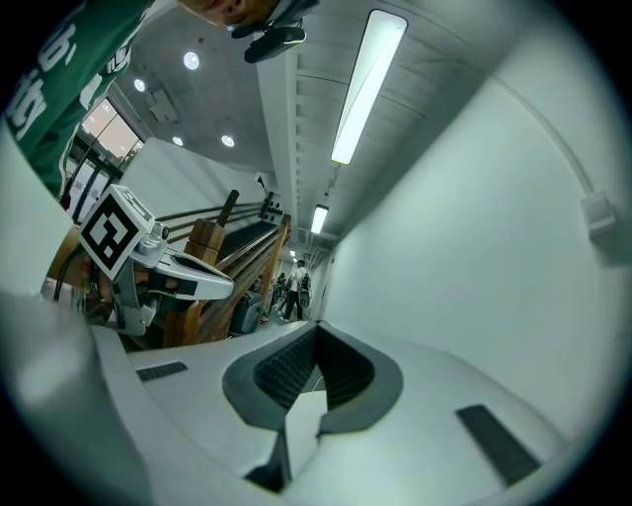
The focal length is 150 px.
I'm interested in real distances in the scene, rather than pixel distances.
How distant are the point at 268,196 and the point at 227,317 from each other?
4654mm

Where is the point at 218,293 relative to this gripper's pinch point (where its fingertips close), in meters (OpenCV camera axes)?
(-0.109, -0.003, 0.048)

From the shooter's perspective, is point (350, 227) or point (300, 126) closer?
point (300, 126)

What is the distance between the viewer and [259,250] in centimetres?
199.2

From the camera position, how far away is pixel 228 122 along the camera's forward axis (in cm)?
210.0

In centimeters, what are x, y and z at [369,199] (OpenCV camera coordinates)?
(74.9, -72.6, 197.7)

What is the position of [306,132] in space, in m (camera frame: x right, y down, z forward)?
(-0.110, -1.268, 1.359)

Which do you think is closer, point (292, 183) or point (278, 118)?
point (278, 118)

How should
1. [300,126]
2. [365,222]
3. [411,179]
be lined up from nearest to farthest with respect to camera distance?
[411,179] → [300,126] → [365,222]

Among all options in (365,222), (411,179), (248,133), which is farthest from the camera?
(248,133)

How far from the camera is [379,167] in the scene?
5.059ft

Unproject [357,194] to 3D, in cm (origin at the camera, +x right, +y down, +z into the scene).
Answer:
(63.0, -86.3, 215.6)

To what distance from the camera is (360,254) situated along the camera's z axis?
1800mm

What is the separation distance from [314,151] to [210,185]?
2082 mm

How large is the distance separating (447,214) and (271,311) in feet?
13.244

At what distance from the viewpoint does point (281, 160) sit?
1619mm

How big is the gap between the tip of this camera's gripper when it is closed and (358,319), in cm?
140.4

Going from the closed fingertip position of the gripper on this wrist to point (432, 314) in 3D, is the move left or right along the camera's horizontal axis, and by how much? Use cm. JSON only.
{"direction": "right", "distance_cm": 52.5}

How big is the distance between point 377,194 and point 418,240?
1.132 m

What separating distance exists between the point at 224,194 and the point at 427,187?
349.2cm

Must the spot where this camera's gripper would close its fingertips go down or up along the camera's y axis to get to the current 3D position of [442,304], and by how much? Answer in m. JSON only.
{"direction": "down", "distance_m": 0.179}

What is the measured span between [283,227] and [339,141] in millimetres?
2169

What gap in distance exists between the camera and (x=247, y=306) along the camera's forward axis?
80.02 inches

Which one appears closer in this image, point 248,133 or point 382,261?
point 382,261

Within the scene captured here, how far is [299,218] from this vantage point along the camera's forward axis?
363.8cm

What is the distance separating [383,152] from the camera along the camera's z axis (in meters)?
1.332

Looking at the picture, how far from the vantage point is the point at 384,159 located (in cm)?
140.9
